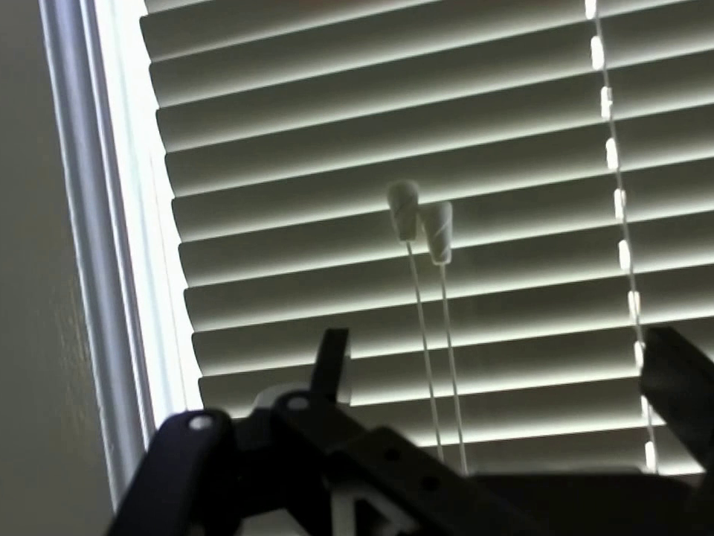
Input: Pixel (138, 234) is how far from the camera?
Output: It's roughly 9.8 inches from the lens.
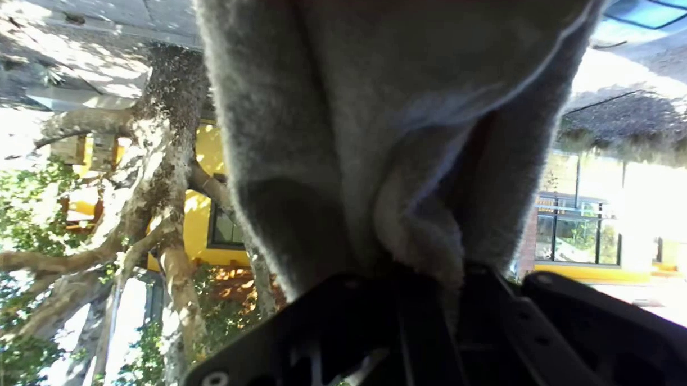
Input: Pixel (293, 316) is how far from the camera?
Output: It's roughly 4.1 inches from the lens.
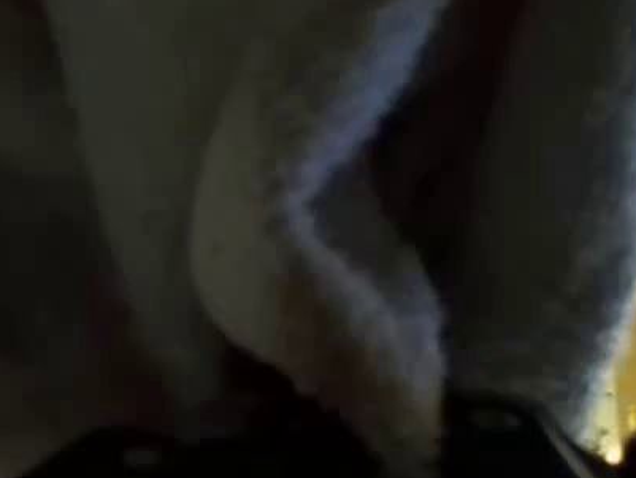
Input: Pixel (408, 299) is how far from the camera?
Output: It's roughly 4.9 inches from the lens.
